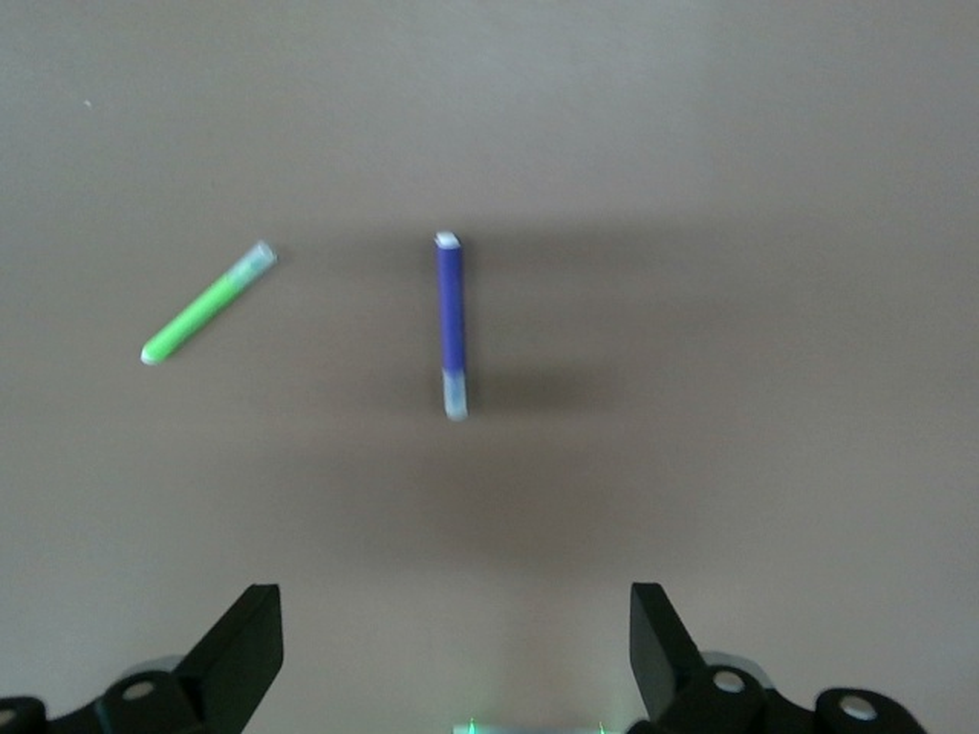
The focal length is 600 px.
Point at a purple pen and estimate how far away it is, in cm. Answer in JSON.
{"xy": [450, 324], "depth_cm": 40.5}
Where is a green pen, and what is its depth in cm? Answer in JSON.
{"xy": [208, 303], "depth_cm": 41.5}
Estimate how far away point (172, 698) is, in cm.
10.1
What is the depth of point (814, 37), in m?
0.332
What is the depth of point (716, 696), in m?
0.100
